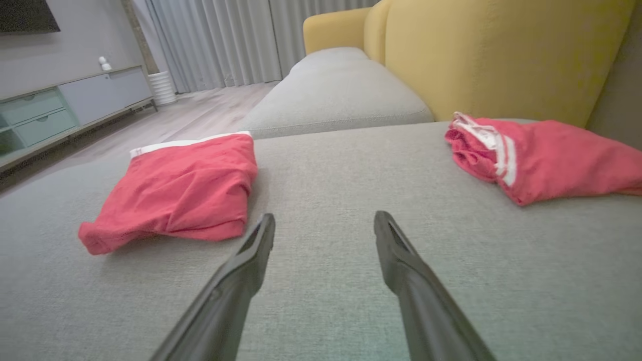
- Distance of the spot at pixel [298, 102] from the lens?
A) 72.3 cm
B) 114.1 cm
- A) 72.3 cm
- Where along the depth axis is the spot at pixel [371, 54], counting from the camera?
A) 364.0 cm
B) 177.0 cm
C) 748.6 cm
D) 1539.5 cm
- B) 177.0 cm
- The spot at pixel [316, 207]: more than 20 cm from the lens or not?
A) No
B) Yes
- B) Yes
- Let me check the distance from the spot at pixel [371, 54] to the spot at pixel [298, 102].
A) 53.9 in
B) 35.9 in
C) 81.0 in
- A) 53.9 in
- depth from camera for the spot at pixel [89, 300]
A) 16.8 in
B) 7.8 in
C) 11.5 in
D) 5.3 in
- B) 7.8 in
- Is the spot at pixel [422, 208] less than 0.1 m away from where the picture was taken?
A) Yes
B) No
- B) No
